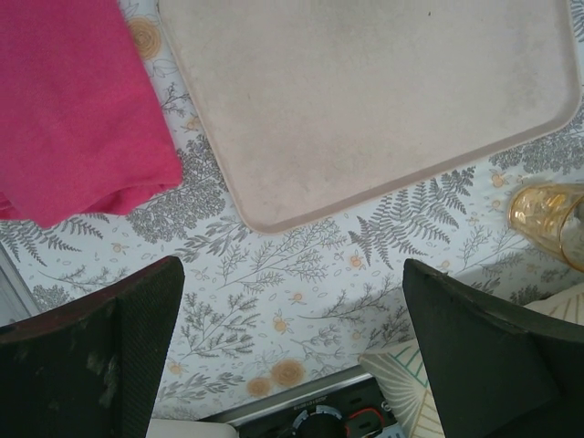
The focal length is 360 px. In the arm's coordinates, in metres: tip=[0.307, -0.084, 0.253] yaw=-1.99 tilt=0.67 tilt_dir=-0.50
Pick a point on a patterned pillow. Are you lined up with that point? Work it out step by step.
Patterned pillow: pixel (396, 365)
Spot straight below the gripper: (281, 193)
Error right in the picture ≈ 0.111 m
Error up in the picture ≈ -0.165 m
Picture right, in the arm's axes = (cos(yaw), sin(yaw)) = (cos(-1.99), sin(-1.99)) = (-0.407, -0.913)
Picture up, in the arm's axes = (-sin(yaw), cos(yaw)) = (0.913, -0.407)
Move = error right · picture right + error up · picture up = 0.111 · (-0.407, -0.913) + (-0.165) · (0.913, -0.407) = (-0.196, -0.034) m
New position = tip + move = (0.307, -0.084) + (-0.196, -0.034) = (0.111, -0.118) m
Length of the move = √((-0.196)² + (-0.034)²) = 0.199 m
Lined up (within 0.02 m)? 0.199 ≥ 0.02, so no
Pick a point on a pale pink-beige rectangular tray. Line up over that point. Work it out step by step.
Pale pink-beige rectangular tray: pixel (333, 104)
Spot straight below the gripper: (281, 193)
Error right in the picture ≈ 0.055 m
Error up in the picture ≈ 0.091 m
Picture right, in the arm's axes = (cos(yaw), sin(yaw)) = (cos(-1.99), sin(-1.99)) = (-0.407, -0.913)
Picture up, in the arm's axes = (-sin(yaw), cos(yaw)) = (0.913, -0.407)
Move = error right · picture right + error up · picture up = 0.055 · (-0.407, -0.913) + 0.091 · (0.913, -0.407) = (0.061, -0.087) m
New position = tip + move = (0.307, -0.084) + (0.061, -0.087) = (0.368, -0.171) m
Length of the move = √(0.061² + (-0.087)²) = 0.106 m
Already lined up (within 0.02 m)? 0.106 ≥ 0.02, so no
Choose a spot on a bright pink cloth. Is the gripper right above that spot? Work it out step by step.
Bright pink cloth: pixel (86, 146)
Spot straight below the gripper: (281, 193)
Error right in the picture ≈ -0.177 m
Error up in the picture ≈ 0.051 m
Picture right, in the arm's axes = (cos(yaw), sin(yaw)) = (cos(-1.99), sin(-1.99)) = (-0.407, -0.913)
Picture up, in the arm's axes = (-sin(yaw), cos(yaw)) = (0.913, -0.407)
Move = error right · picture right + error up · picture up = -0.177 · (-0.407, -0.913) + 0.051 · (0.913, -0.407) = (0.119, 0.141) m
New position = tip + move = (0.307, -0.084) + (0.119, 0.141) = (0.426, 0.057) m
Length of the move = √(0.119² + 0.141²) = 0.185 m
Lined up (within 0.02 m)? 0.185 ≥ 0.02, so no
